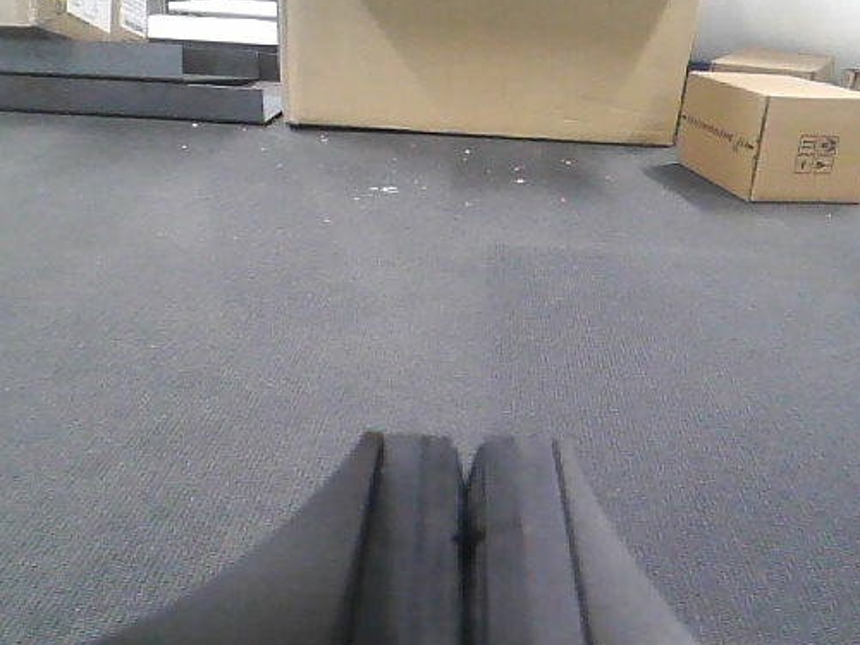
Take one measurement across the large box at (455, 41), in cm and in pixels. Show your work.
True size ≈ 43.6 cm
Edge pixels: (286, 41), (690, 41)
Size in pixels = 690 - 286 = 404 px
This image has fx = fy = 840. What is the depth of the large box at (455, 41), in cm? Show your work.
Distance from the camera = focal length * true size / size in pixels = 840 * 43.6 / 404 = 90.7 cm
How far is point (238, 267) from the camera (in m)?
0.560
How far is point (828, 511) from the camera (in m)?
0.343
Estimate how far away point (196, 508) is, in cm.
32.2
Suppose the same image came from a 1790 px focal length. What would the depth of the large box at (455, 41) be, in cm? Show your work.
Distance from the camera = focal length * true size / size in pixels = 1790 * 43.6 / 404 = 193.2 cm
